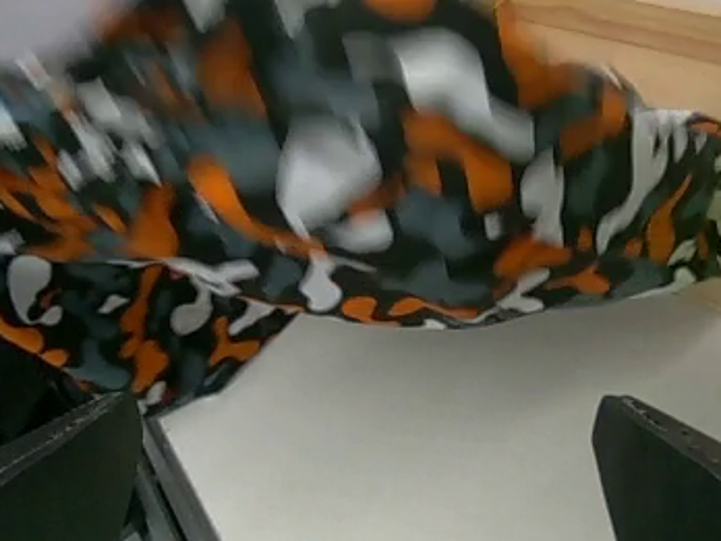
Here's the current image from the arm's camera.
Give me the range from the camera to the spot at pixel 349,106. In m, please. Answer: The camera is 0.214 m from the spot at pixel 349,106.
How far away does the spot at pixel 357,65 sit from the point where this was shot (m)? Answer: Close to 0.210 m.
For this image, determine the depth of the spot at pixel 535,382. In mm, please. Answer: Roughly 513 mm.
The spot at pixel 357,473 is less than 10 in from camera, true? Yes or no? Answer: no
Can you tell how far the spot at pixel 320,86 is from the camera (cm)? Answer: Its depth is about 21.3 cm.
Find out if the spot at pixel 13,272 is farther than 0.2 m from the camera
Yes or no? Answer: yes
